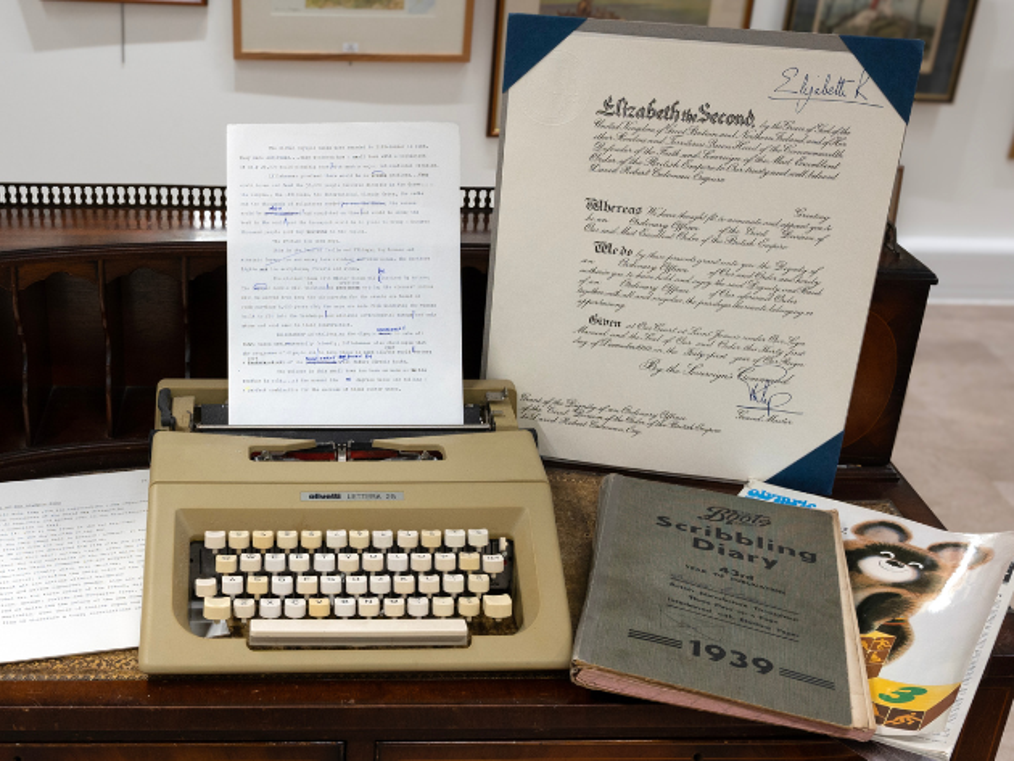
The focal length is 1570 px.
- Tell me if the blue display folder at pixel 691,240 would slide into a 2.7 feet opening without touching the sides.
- Yes
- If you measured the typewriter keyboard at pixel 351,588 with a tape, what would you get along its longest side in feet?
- 0.8 feet, roughly.
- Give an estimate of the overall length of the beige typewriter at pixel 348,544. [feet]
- Roughly 1.1 feet.
